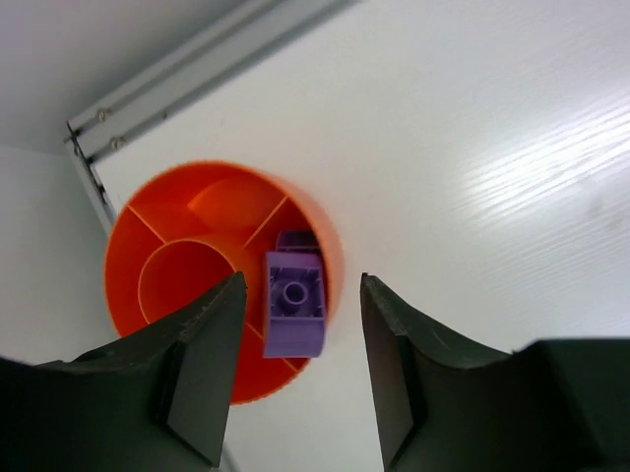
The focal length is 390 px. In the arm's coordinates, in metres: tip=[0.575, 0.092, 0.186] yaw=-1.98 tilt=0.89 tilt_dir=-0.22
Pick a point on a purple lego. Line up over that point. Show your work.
Purple lego: pixel (296, 305)
Going straight down, the gripper lands at: (337, 266)
Gap right in the image ≈ -0.019 m
Gap up in the image ≈ -0.019 m
Image right, in the arm's axes = (cos(yaw), sin(yaw)) = (cos(-1.98), sin(-1.98)) = (-0.398, -0.917)
Image up, in the arm's axes = (-sin(yaw), cos(yaw)) = (0.917, -0.398)
Move = gap right × image right + gap up × image up = -0.019 × (-0.398, -0.917) + (-0.019) × (0.917, -0.398) = (-0.010, 0.025) m
Target = tip + move = (0.575, 0.092) + (-0.010, 0.025) = (0.565, 0.117) m
Length of the move = √((-0.010)² + 0.025²) = 0.027 m
Lined up before the move (within 0.02 m)? 0.027 ≥ 0.02, so no
